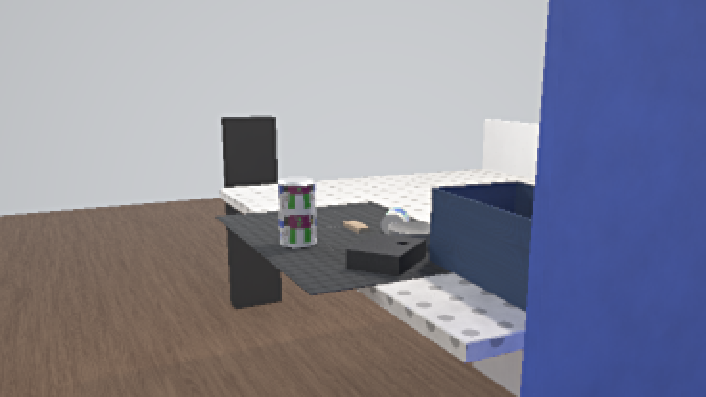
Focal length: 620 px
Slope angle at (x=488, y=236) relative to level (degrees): 90°
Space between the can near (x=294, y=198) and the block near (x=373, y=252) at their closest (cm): 11.3 cm
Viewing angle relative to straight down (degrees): 79°
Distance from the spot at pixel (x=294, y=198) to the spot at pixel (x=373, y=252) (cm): 19.7 cm
